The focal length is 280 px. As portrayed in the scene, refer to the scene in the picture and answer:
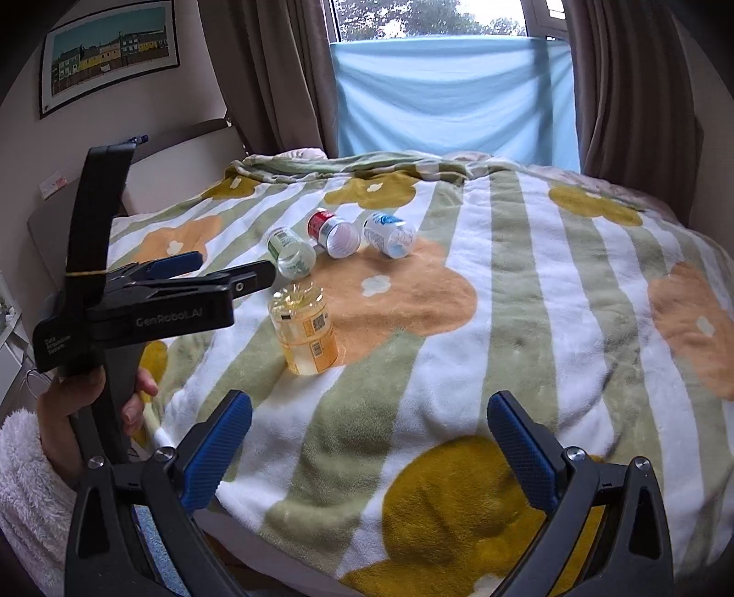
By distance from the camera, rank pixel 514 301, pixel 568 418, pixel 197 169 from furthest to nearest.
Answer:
pixel 197 169 > pixel 514 301 > pixel 568 418

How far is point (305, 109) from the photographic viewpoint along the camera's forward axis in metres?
0.919

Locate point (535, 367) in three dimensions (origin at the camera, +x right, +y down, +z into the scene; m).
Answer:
(0.161, 0.051, 0.234)

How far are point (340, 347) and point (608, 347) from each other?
315mm

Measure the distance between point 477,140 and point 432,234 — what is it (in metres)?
0.824

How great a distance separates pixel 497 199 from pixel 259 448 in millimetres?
610

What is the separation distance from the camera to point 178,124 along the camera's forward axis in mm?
847

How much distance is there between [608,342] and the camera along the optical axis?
0.233 m

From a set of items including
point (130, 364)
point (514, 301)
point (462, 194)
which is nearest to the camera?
point (130, 364)

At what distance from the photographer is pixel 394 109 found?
98.6 centimetres

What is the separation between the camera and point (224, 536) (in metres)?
0.167

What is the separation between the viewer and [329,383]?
0.891 feet

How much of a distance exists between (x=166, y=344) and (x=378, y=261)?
1.178 ft

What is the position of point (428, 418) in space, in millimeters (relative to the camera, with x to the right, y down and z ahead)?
(50, 87, 221)

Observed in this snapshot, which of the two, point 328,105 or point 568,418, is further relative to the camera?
point 328,105

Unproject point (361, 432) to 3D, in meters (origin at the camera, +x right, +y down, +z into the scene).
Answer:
(-0.006, 0.100, 0.223)

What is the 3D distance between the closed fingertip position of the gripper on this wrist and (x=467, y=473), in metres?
0.126

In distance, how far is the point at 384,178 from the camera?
27.65 inches

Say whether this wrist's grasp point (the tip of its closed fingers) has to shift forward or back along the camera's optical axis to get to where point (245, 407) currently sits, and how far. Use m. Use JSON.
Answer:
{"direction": "back", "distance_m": 0.021}

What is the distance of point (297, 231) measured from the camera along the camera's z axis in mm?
572

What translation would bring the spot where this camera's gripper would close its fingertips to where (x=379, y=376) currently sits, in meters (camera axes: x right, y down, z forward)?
(0.009, 0.023, 0.132)

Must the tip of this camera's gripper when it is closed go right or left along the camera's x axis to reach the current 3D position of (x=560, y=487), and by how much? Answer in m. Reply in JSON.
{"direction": "right", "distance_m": 0.055}

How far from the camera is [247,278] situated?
0.153 meters

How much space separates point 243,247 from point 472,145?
99.1 cm

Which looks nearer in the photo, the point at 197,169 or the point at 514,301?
the point at 514,301

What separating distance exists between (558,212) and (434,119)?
81.5cm

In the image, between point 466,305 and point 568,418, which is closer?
point 568,418
